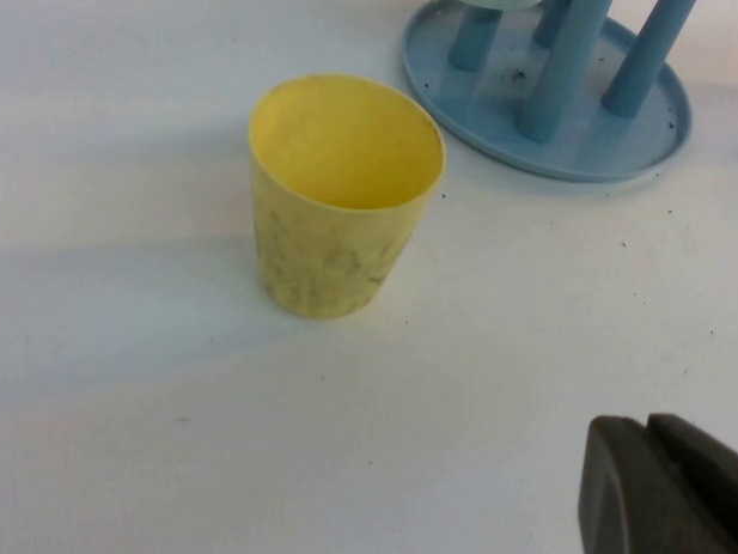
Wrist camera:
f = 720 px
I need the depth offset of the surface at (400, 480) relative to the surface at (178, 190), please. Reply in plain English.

Just about -8.1 cm.

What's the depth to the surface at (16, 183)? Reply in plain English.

Close to 36.8 cm.

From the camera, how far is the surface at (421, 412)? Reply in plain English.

The depth is 31.5 cm.

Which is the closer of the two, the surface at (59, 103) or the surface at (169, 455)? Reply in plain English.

The surface at (169, 455), I think.

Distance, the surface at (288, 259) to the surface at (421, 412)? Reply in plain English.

Estimated: 9.0 cm.

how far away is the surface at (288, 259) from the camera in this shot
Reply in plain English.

That's 29.3 cm.

